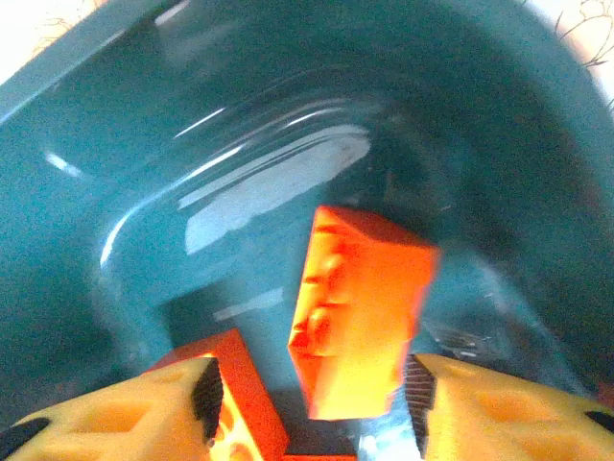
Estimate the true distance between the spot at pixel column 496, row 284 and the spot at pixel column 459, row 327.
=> It's about 0.7 in.
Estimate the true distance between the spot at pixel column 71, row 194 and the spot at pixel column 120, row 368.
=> It's about 2.9 in.
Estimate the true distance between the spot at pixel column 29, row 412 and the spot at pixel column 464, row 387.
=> It's about 4.9 in.
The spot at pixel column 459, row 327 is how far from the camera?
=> I'd estimate 4.5 in.
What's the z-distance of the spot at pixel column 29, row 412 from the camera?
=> About 4.5 in.
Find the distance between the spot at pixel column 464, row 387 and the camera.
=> Roughly 2.8 in.
